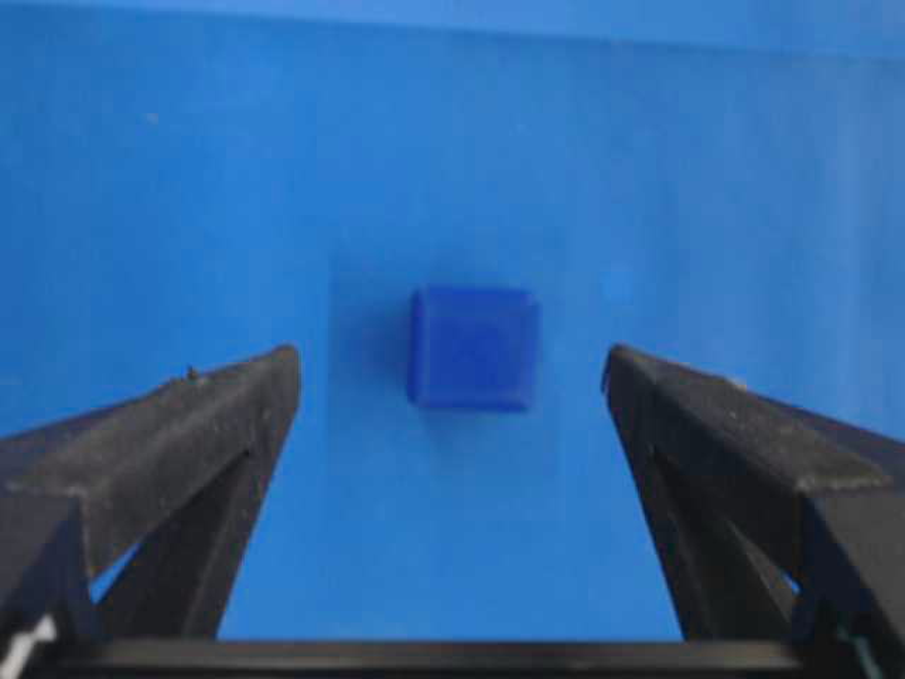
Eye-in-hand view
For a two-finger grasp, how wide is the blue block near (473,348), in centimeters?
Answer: Maybe 3.9cm.
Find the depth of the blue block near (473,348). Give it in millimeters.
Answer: Roughly 268mm from the viewpoint.
